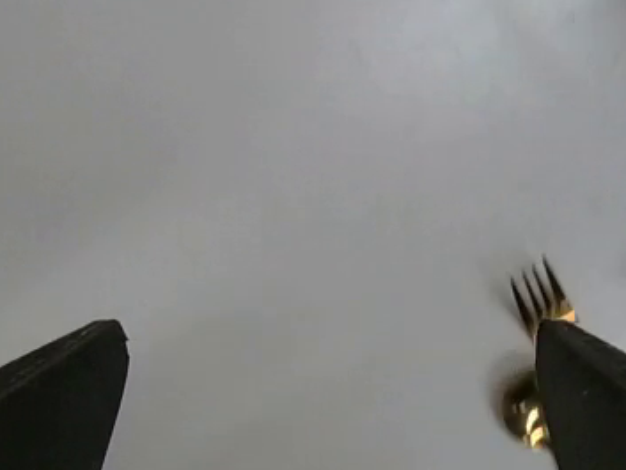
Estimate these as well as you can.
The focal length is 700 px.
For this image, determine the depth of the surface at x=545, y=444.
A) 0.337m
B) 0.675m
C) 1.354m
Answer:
A
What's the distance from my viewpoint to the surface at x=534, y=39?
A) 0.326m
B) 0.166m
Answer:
A
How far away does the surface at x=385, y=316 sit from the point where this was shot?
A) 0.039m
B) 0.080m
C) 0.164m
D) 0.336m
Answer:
D
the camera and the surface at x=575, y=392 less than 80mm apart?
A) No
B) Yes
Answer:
A
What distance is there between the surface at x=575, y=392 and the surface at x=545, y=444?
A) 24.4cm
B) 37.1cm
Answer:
A
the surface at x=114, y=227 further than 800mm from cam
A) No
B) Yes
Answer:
A
